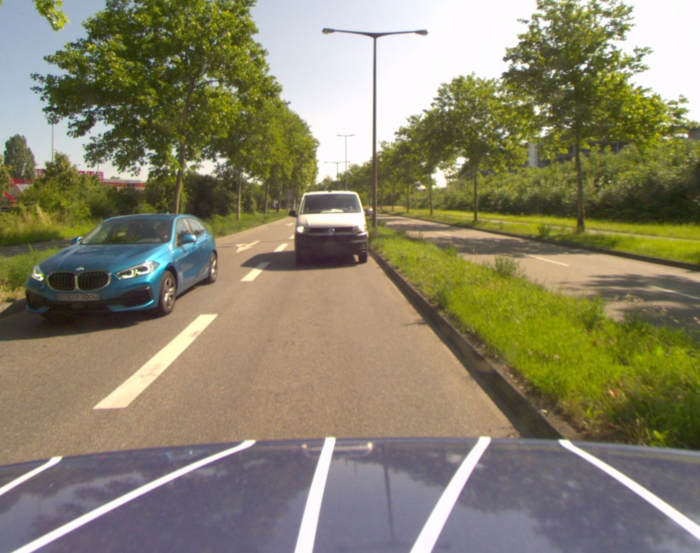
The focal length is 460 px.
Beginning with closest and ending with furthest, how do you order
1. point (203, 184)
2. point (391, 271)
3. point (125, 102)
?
point (391, 271) → point (125, 102) → point (203, 184)

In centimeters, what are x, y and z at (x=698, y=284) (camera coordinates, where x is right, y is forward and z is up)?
(777, 1068, -11)

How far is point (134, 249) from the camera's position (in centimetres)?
813

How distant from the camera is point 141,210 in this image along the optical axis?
3356 centimetres

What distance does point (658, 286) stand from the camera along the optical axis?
395 inches

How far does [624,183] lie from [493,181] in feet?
137

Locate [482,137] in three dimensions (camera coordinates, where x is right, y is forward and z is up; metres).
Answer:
(10.07, 34.12, 10.65)

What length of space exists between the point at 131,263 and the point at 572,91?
18.7 metres

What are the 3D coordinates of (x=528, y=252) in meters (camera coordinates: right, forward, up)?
(6.27, 16.42, 0.91)

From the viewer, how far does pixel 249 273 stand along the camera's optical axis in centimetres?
1112

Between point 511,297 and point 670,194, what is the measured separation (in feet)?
101

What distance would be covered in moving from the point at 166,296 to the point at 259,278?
13.0 feet

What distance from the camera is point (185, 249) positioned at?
725cm

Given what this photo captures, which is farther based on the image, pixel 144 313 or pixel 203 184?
pixel 203 184

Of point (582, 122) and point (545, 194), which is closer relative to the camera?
point (582, 122)

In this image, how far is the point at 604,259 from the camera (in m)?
15.0

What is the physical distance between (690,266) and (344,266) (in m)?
9.02

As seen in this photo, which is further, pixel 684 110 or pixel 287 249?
pixel 684 110

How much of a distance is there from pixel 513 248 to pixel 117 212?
2373 centimetres

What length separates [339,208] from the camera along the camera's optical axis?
13.2 m

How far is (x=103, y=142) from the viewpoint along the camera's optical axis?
1889 centimetres

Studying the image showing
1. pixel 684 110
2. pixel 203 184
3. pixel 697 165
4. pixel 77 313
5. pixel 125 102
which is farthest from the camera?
pixel 203 184

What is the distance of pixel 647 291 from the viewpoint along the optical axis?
9.45 meters
